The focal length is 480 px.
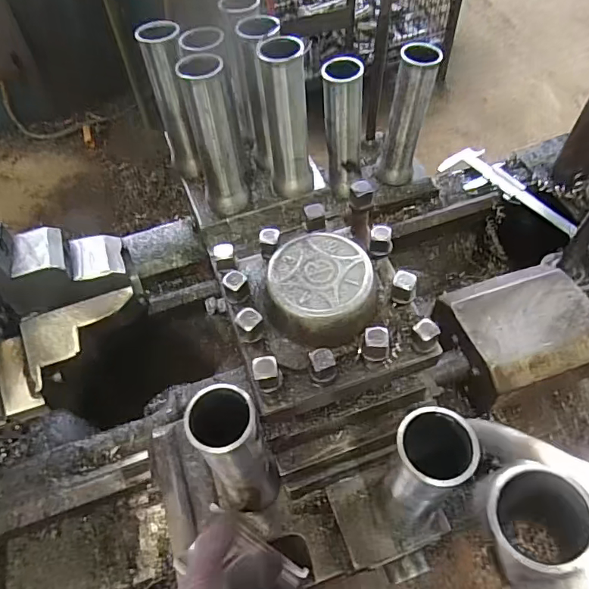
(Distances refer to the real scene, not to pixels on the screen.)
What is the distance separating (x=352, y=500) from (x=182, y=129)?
19.39 inches

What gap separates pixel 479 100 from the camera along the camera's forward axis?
217.3 cm

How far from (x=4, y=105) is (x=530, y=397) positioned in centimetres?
237.4

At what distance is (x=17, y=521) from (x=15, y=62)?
2.123 meters

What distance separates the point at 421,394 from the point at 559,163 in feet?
1.535

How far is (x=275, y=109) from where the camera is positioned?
1.825 feet

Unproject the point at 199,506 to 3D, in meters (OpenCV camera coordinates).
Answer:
(-0.098, 0.219, 0.497)

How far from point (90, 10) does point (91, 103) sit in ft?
1.200

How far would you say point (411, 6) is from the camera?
2.059 m

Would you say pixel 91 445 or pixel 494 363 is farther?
pixel 91 445

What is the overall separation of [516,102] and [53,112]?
205.0 cm

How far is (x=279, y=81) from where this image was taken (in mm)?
530

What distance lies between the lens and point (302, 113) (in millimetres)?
569

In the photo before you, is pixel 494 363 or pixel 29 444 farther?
pixel 29 444

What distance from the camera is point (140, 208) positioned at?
6.154 ft

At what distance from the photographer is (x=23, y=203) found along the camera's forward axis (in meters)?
1.970

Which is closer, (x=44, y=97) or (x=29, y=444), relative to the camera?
(x=29, y=444)

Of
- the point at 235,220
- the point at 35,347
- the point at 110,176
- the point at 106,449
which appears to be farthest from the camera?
the point at 110,176

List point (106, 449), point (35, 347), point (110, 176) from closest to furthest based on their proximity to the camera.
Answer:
1. point (35, 347)
2. point (106, 449)
3. point (110, 176)

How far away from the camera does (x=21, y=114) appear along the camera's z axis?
2.123 meters

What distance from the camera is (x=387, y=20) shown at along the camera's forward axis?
2108 millimetres

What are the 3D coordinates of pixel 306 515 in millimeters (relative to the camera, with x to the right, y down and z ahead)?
(12, 217, 473)

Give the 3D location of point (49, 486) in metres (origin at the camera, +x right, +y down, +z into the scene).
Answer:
(-0.269, 0.211, 0.527)
